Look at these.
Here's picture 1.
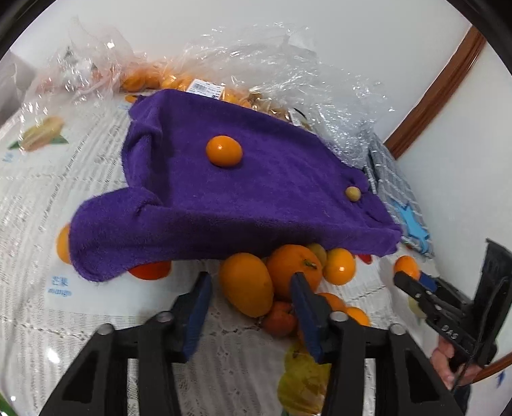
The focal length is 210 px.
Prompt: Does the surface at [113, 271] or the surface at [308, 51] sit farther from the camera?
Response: surface at [308, 51]

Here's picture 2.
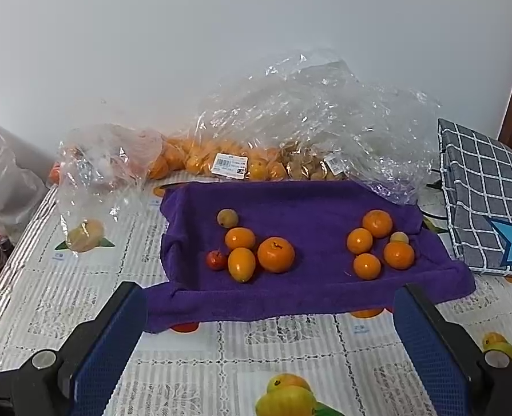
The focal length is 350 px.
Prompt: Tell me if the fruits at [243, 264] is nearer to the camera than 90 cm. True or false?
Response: True

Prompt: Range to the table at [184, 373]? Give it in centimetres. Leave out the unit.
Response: 30.7

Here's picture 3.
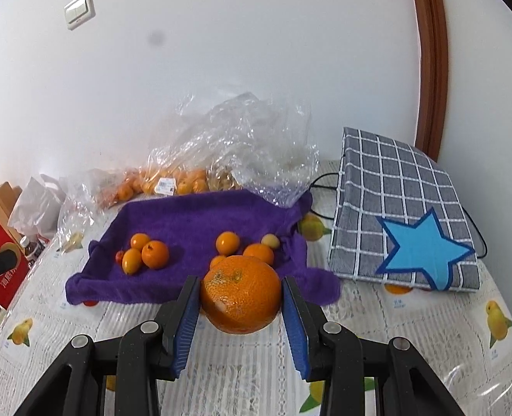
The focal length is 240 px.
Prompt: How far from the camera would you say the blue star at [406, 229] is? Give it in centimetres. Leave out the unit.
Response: 30.8

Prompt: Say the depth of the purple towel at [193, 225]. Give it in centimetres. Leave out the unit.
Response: 41.0

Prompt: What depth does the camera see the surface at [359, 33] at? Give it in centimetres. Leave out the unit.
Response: 38.6

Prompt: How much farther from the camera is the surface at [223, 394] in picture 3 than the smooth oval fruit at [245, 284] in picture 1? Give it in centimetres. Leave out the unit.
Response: 6.9

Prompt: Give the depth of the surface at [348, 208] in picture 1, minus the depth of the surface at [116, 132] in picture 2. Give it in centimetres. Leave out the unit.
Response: -25.7

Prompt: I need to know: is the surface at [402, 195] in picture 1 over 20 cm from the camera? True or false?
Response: True

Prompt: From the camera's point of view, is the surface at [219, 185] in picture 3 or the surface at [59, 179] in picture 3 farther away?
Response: surface at [59, 179] in picture 3

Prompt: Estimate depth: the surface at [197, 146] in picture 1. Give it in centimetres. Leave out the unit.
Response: 21.7

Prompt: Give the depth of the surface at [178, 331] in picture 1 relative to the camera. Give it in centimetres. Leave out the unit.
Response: 6.5

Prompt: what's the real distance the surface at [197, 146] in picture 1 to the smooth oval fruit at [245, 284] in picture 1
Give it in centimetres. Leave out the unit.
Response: 16.4

